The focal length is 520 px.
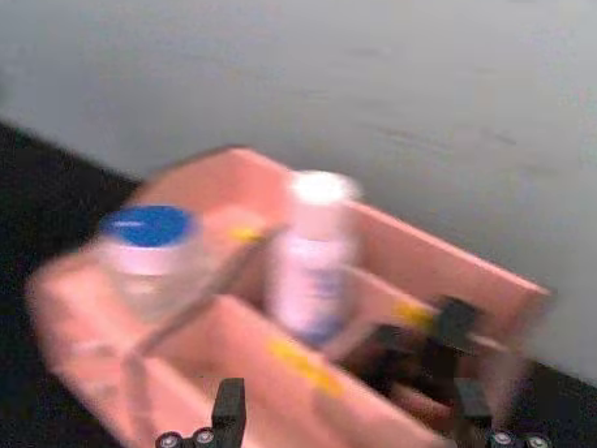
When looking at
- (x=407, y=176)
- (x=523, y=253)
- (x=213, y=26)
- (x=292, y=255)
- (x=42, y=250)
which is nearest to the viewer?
(x=292, y=255)

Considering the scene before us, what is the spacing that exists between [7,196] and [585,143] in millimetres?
610

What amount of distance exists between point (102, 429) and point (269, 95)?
1.034ft

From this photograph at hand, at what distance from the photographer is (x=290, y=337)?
29.5 centimetres

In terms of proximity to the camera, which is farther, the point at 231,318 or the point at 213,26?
the point at 213,26

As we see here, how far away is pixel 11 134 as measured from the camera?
769mm

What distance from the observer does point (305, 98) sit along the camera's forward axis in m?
0.469

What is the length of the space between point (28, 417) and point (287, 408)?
0.621 ft

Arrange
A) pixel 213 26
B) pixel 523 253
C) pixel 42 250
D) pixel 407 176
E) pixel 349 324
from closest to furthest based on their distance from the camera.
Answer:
pixel 349 324 < pixel 523 253 < pixel 407 176 < pixel 213 26 < pixel 42 250

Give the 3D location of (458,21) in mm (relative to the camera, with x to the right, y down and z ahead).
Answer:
(114, -145, 362)

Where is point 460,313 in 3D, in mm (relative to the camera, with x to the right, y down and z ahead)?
(83, 46, 259)

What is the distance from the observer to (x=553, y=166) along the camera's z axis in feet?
1.195

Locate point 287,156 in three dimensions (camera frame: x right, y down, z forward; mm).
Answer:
(-10, -66, 510)

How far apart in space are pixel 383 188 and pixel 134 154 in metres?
0.349

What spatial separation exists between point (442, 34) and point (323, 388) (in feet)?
0.867

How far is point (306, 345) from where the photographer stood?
309 mm

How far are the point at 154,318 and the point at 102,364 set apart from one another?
5.5 cm

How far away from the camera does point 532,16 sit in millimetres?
333

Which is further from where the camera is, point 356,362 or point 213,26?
point 213,26

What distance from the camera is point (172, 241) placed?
307 millimetres

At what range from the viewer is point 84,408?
373 mm

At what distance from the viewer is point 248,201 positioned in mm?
455

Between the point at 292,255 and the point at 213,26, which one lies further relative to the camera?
the point at 213,26
